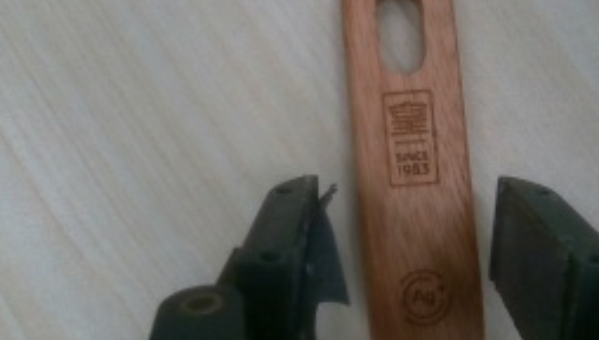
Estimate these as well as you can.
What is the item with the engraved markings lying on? It is lying on a pale surface with a wood-grain look.
What's the length of the vector from the surface at <81, 322> to the spot at <413, 171> in millimeters? No need to be exact. Write numbers in words. Eighty-seven millimetres
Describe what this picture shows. A flat wooden handle with a hanging hole and engraved marks, including "SINCE 1983", lies on a light wood-grain surface between the dark jaws of a gripper.
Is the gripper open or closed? It is open.
